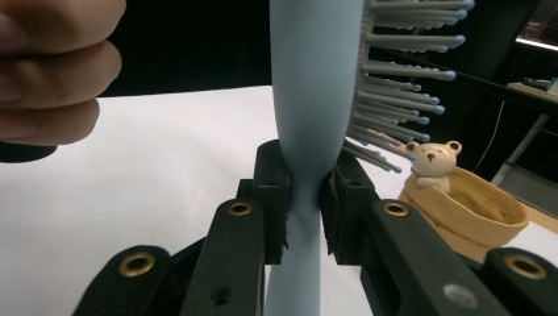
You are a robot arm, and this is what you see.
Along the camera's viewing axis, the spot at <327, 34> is 2.6 inches out.
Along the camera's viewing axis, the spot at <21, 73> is 3.7 inches out.
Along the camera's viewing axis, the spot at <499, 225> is 7.0 inches out.
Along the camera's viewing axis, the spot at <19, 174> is 9.2 inches out.
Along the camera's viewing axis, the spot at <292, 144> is 3.2 inches out.
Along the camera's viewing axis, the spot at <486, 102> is 53.5 inches out.
